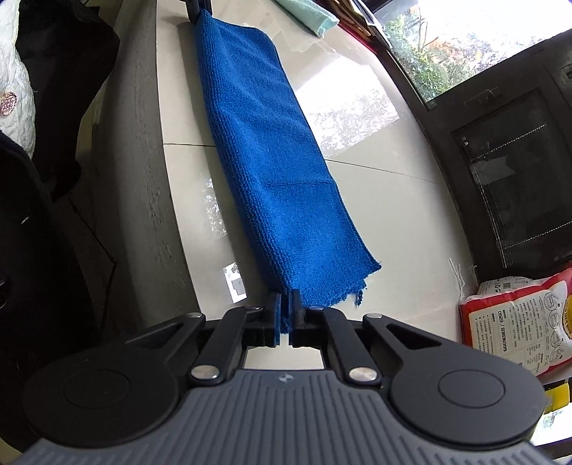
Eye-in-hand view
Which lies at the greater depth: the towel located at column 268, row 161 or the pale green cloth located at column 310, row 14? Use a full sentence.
Checking the towel located at column 268, row 161 against the pale green cloth located at column 310, row 14, the farther from the camera turns out to be the pale green cloth.

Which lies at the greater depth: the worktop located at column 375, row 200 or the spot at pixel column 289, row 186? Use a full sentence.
Checking the worktop located at column 375, row 200 against the spot at pixel column 289, row 186, the farther from the camera turns out to be the worktop located at column 375, row 200.

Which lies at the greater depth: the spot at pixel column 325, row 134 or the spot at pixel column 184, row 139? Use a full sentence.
Checking the spot at pixel column 325, row 134 against the spot at pixel column 184, row 139, the farther from the camera turns out to be the spot at pixel column 325, row 134.

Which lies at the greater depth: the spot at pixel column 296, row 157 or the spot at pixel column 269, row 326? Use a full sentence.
Checking the spot at pixel column 296, row 157 against the spot at pixel column 269, row 326, the farther from the camera turns out to be the spot at pixel column 296, row 157.

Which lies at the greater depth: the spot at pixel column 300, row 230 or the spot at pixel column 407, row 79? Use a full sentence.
Checking the spot at pixel column 300, row 230 against the spot at pixel column 407, row 79, the farther from the camera turns out to be the spot at pixel column 407, row 79.

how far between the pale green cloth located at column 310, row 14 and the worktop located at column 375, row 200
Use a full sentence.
A straight line from the pale green cloth located at column 310, row 14 to the worktop located at column 375, row 200 would be 400 mm long.

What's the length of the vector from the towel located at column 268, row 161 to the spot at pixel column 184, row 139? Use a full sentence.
Measured point to point, the towel located at column 268, row 161 and the spot at pixel column 184, row 139 are 70 mm apart.

